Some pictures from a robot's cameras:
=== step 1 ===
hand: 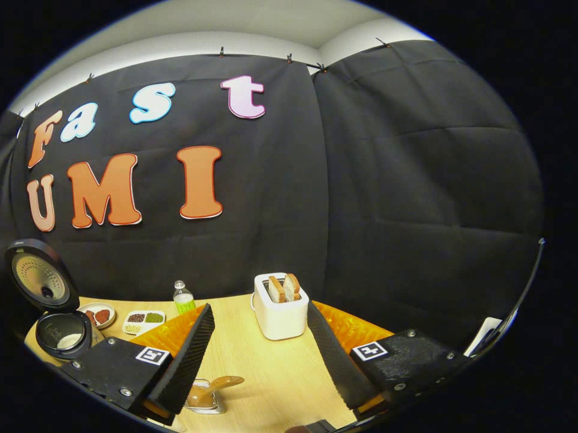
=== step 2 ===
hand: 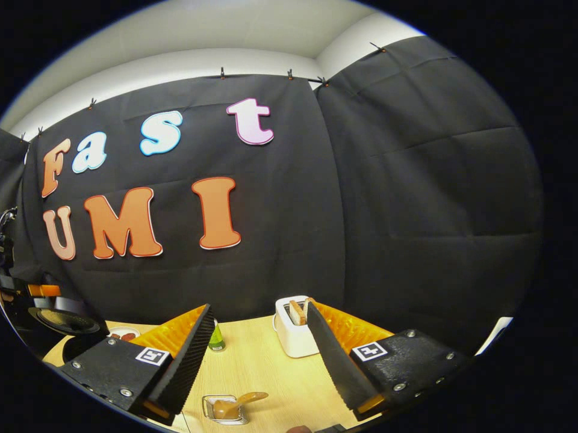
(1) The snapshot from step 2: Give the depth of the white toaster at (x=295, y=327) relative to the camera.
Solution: 42.4 centimeters
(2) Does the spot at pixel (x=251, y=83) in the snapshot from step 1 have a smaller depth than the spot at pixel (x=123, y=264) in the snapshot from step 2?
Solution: no
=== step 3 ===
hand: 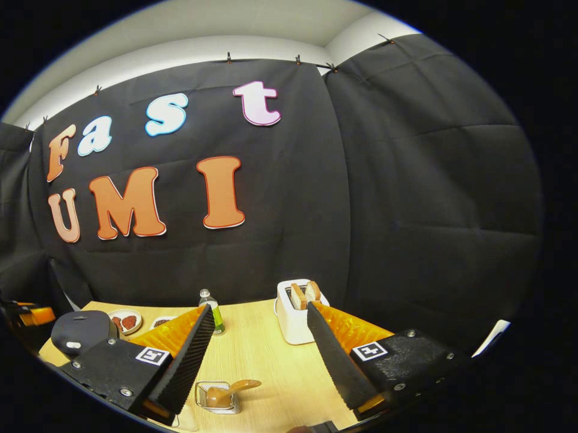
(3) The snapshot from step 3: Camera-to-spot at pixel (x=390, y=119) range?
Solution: 59.8 centimeters
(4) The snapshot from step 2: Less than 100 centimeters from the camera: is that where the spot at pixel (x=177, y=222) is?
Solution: yes
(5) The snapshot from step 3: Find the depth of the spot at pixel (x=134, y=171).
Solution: 55.5 centimeters
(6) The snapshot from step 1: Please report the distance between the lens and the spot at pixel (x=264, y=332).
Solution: 45.1 centimeters
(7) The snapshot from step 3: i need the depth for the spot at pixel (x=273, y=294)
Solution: 81.4 centimeters
